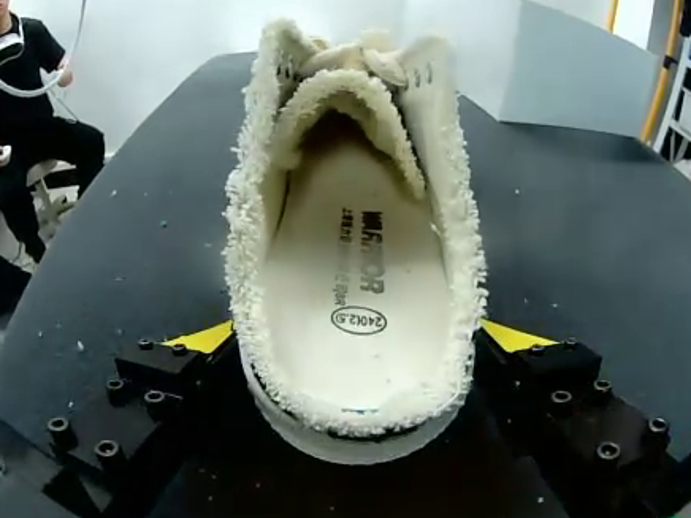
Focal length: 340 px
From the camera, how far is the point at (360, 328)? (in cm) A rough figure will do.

I'd estimate 10 centimeters.

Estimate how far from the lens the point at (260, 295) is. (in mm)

Maybe 87 millimeters.

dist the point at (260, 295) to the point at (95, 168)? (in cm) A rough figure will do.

About 135 centimeters.

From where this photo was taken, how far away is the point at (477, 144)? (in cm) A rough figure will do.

Close to 26 centimeters.

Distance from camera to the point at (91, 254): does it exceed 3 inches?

Yes

